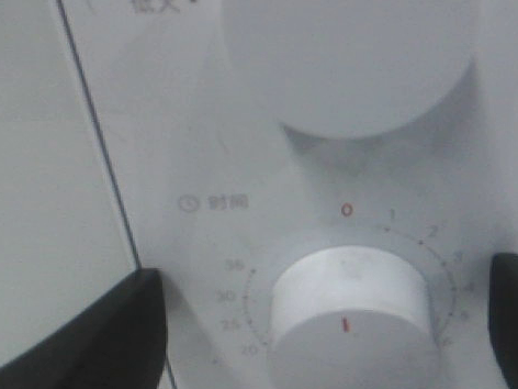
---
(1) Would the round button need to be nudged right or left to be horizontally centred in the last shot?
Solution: Left.
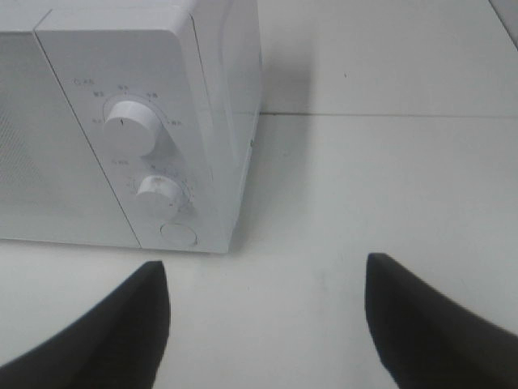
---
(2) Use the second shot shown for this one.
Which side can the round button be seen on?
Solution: Left.
